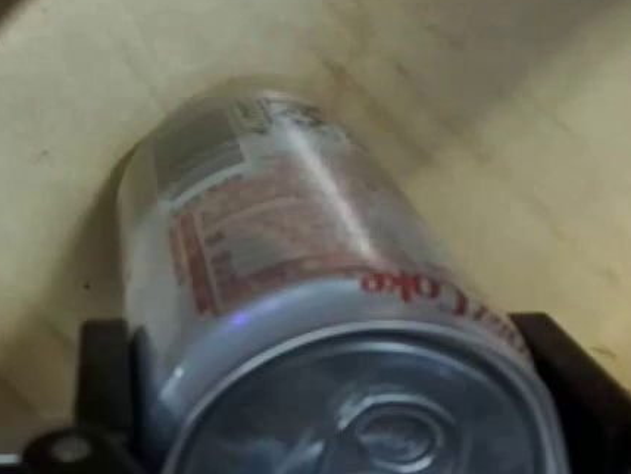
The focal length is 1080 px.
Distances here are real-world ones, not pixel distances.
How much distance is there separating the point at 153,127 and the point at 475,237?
0.07m

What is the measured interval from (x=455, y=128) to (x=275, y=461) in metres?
0.11

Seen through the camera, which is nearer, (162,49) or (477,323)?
(477,323)

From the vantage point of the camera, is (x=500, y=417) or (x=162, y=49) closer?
(x=500, y=417)

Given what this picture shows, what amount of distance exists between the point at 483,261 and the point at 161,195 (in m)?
0.09

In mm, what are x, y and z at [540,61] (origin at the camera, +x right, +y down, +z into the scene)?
(44, -35, 232)

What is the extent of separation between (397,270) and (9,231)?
0.11m

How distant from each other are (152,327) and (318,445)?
30mm

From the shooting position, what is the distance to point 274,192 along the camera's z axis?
16.9 centimetres

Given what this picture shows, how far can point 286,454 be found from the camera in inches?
5.53

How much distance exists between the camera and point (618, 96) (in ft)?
0.78

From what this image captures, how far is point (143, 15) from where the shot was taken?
0.22 metres

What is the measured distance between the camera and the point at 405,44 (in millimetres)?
227

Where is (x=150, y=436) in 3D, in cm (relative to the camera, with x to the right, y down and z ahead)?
(-2.1, 2.6, 13.7)

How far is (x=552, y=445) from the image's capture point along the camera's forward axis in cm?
14.4

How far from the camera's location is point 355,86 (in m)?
0.23

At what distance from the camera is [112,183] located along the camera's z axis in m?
0.23

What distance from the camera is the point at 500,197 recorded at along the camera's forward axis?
0.24 metres

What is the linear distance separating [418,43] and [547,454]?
0.11 metres

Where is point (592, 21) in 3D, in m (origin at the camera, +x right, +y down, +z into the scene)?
(0.054, -0.043, 0.231)
